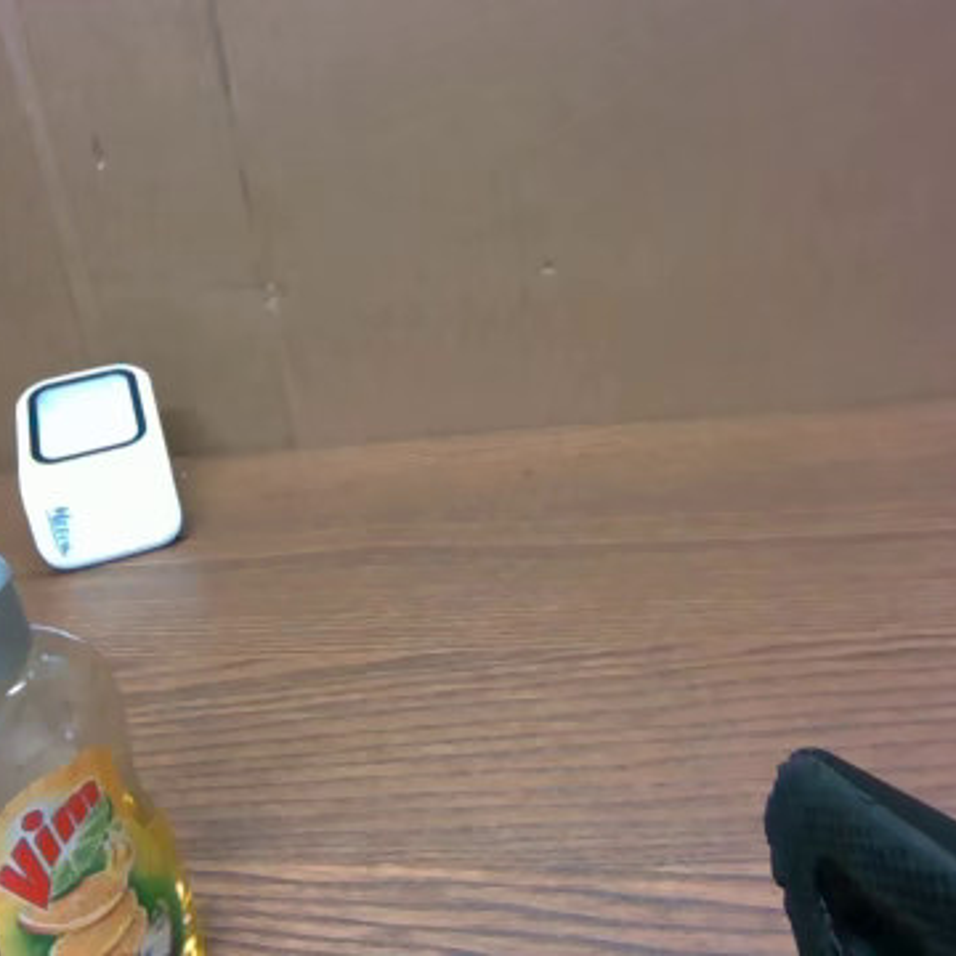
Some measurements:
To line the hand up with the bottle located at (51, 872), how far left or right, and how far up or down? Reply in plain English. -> Jog 7.8 centimetres left and 11.0 centimetres down.
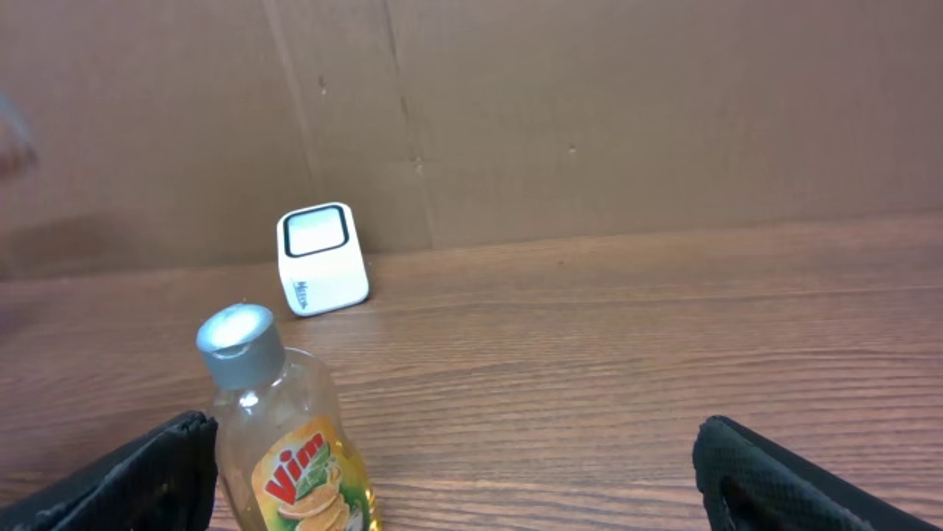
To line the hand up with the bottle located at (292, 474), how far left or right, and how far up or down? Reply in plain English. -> Jog 7.9 centimetres left and 10.4 centimetres down.
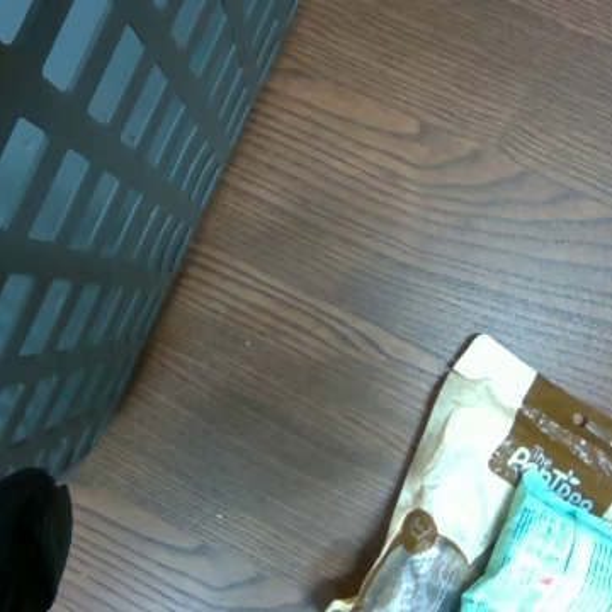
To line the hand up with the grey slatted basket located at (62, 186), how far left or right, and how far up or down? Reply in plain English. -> Jog 7.5 centimetres left and 3.4 centimetres up.
